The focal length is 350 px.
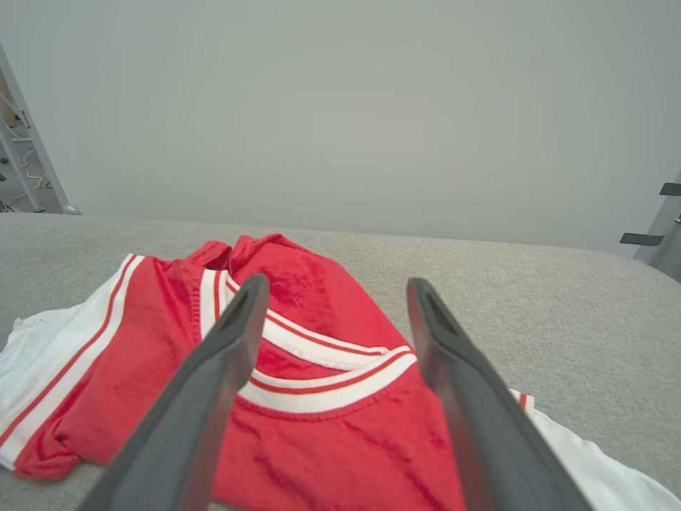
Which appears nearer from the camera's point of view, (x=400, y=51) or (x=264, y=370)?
(x=264, y=370)

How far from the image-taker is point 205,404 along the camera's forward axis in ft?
0.219

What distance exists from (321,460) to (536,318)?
0.231 meters

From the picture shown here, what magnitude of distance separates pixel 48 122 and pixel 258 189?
0.457m

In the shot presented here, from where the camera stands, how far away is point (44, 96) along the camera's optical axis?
2.061ft

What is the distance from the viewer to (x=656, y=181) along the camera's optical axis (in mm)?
547

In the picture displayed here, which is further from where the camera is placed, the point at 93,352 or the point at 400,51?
the point at 400,51

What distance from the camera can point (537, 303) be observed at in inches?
13.04

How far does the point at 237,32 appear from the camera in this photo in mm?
516

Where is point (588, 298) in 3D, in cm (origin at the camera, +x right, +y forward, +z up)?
(24.0, 34.3, -4.2)

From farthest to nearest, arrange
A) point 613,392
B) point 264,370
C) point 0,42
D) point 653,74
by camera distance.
point 0,42 → point 653,74 → point 613,392 → point 264,370

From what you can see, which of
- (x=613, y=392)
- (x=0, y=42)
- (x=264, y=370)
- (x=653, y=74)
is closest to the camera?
(x=264, y=370)

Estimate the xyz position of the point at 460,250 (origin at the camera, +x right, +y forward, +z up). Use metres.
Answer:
(0.142, 0.421, 0.005)

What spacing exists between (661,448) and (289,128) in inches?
22.75

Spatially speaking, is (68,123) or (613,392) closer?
(613,392)

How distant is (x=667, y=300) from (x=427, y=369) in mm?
406

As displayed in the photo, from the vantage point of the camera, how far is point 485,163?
1.877 ft

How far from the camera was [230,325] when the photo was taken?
86mm

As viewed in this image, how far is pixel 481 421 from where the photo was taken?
0.067m

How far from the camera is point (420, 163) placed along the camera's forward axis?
1.929 feet

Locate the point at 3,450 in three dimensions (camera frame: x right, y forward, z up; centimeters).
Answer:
(-18.4, 17.4, -10.7)

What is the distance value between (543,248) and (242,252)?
378 mm

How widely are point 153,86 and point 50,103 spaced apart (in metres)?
0.248
